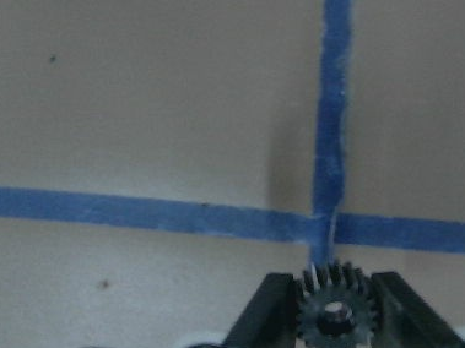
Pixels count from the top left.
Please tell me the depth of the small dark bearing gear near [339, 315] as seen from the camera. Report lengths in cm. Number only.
14.2
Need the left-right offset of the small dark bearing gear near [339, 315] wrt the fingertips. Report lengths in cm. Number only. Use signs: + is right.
0.1
